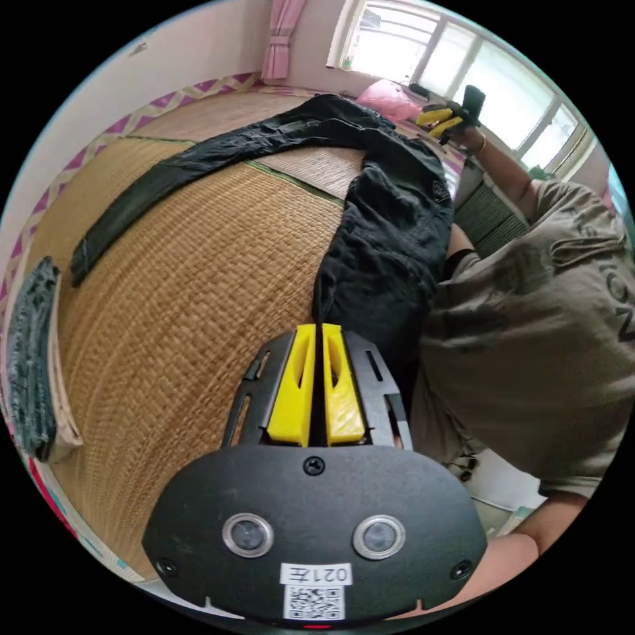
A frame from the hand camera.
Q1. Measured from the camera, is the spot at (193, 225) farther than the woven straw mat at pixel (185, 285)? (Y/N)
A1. Y

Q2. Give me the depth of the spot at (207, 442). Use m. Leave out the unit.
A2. 0.140

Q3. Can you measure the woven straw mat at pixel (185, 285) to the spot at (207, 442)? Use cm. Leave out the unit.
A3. 18.0

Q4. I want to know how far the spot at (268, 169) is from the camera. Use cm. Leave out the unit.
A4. 29.0

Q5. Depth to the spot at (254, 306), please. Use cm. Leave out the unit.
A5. 19.5

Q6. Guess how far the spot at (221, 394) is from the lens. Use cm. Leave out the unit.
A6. 15.9

